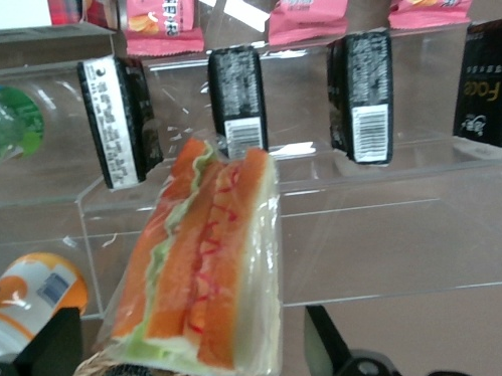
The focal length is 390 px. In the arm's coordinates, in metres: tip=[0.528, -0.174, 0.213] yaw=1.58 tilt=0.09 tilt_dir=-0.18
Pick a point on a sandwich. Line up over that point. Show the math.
Sandwich: pixel (205, 258)
Where the gripper would land: (196, 310)
Offset right in the image ≈ 0.004 m
Offset up in the image ≈ 0.025 m
Image right, in the arm's axes = (cos(yaw), sin(yaw)) = (cos(1.58), sin(1.58)) = (-0.009, 1.000)
Image up, in the arm's axes = (-sin(yaw), cos(yaw)) = (-1.000, -0.009)
Move = offset right × image right + offset up × image up = 0.004 × (-0.009, 1.000) + 0.025 × (-1.000, -0.009) = (-0.025, 0.004) m
Goal = tip + move = (0.528, -0.174) + (-0.025, 0.004) = (0.503, -0.170) m
Length of the move = √((-0.025)² + 0.004²) = 0.025 m
Lined up already (within 0.02 m)? 0.025 ≥ 0.02, so no
